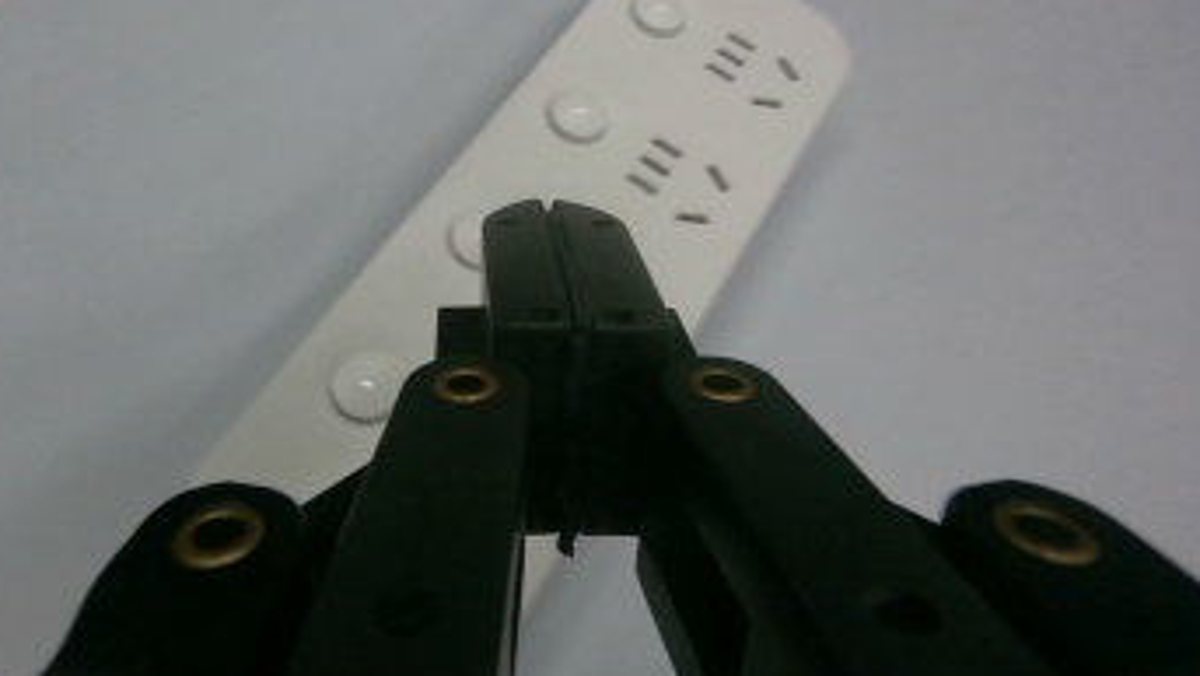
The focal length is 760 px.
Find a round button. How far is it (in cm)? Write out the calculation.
Location: (365, 380)
Edges: (350, 419), (378, 355)
Size in the image = sqrt((378 - 350)**2 + (419 - 355)**2) = 70 px
Actual size ~ 1.4 cm
Depth = focal length * actual size / size in the image = 760 * 1.4 / 70 = 15.2 cm
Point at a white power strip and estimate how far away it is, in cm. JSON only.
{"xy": [655, 124], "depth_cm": 18.9}
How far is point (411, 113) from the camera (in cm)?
21.7
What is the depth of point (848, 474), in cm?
6.5
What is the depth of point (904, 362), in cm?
20.7
